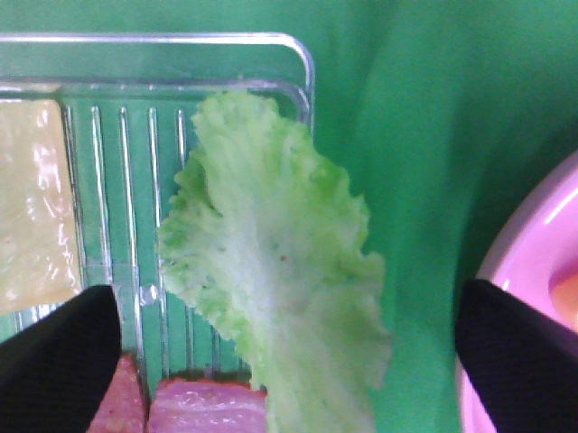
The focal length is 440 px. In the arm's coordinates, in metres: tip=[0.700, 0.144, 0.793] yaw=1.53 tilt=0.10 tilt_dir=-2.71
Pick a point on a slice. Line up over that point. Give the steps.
Slice: at (39, 248)
Going straight down, the gripper lands at: (287, 309)
Gap right in the image ≈ -0.099 m
Gap up in the image ≈ -0.007 m (measured parallel to the ground, though from here the point appears above the landing spot)
Image right, in the arm's axes = (cos(yaw), sin(yaw)) = (cos(1.53), sin(1.53)) = (0.041, 0.999)
Image up, in the arm's axes = (-sin(yaw), cos(yaw)) = (-0.999, 0.041)
Move = gap right × image right + gap up × image up = -0.099 × (0.041, 0.999) + (-0.007) × (-0.999, 0.041) = (0.003, -0.099) m
New position = tip + move = (0.700, 0.144) + (0.003, -0.099) = (0.703, 0.045) m
Distance to move = √(0.003² + (-0.099)²) = 0.099 m
Lined up to begin with (within 0.02 m)? 0.099 ≥ 0.02, so no
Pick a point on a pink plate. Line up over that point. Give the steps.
Pink plate: at (533, 254)
Going straight down, the gripper lands at: (287, 309)
Gap right in the image ≈ 0.089 m
Gap up in the image ≈ 0.001 m
Image right, in the arm's axes = (cos(yaw), sin(yaw)) = (cos(1.53), sin(1.53)) = (0.041, 0.999)
Image up, in the arm's axes = (-sin(yaw), cos(yaw)) = (-0.999, 0.041)
Move = gap right × image right + gap up × image up = 0.089 × (0.041, 0.999) + 0.001 × (-0.999, 0.041) = (0.003, 0.089) m
New position = tip + move = (0.700, 0.144) + (0.003, 0.089) = (0.703, 0.233) m
Distance to move = √(0.003² + 0.089²) = 0.089 m
Lined up to begin with (within 0.02 m)? 0.089 ≥ 0.02, so no
